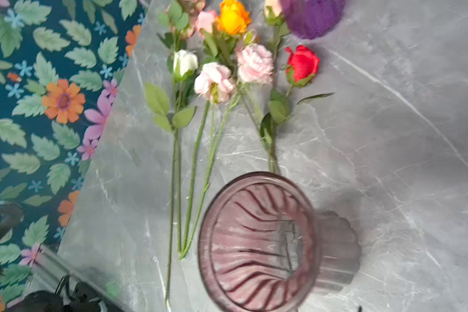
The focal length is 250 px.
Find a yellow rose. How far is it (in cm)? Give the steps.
Location: (233, 21)
Edges: (220, 11), (247, 24)
Apparent size = sqrt((247 - 220)^2 + (24 - 11)^2) = 30 px
Actual size ≈ 5.9 cm
Depth = focal length * actual size / apparent size = 250 * 5.9 / 30 = 49.2 cm
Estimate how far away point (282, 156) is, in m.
0.433
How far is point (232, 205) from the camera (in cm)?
20.2
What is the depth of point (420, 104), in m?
0.357
